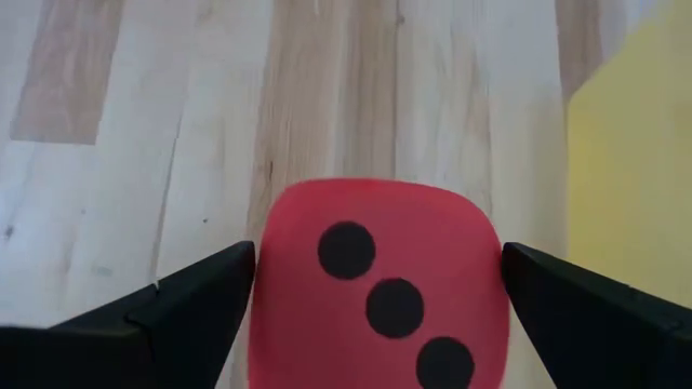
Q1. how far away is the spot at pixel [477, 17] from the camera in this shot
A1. It's roughly 21.4 centimetres from the lens.

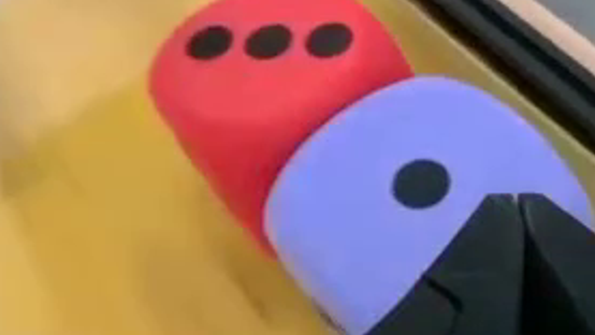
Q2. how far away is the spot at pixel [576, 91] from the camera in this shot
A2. It's roughly 28.4 centimetres from the lens.

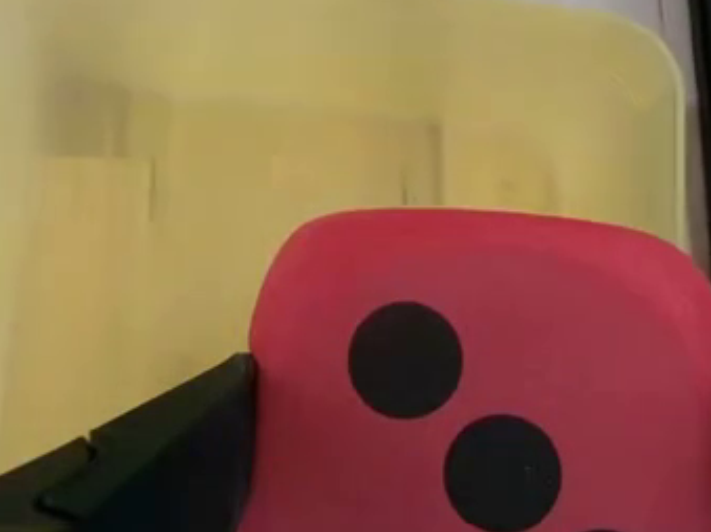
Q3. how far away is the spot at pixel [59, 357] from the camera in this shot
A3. It's roughly 21.3 centimetres from the lens.

